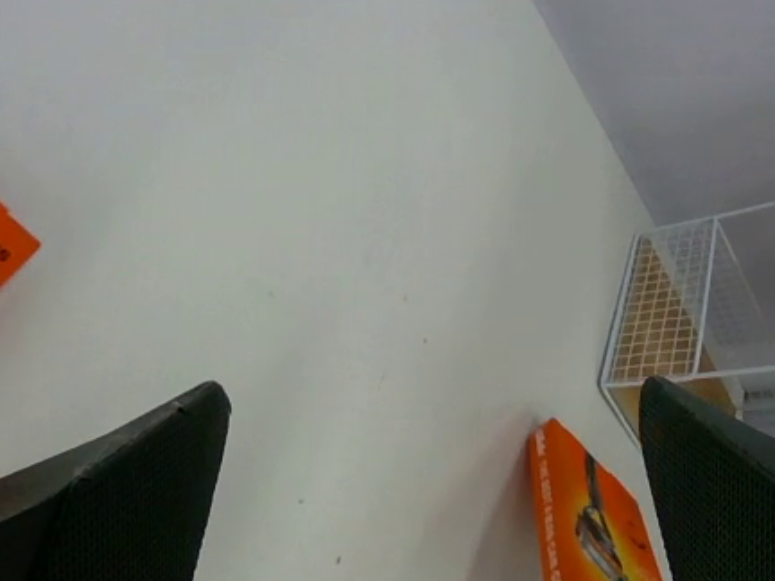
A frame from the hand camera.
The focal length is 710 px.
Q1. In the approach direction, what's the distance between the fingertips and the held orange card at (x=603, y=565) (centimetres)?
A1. 5.7

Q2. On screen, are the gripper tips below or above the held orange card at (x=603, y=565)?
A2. above

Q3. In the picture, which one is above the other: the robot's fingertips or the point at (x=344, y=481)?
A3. the robot's fingertips

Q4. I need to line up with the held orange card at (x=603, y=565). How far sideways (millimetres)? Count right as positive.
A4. 96

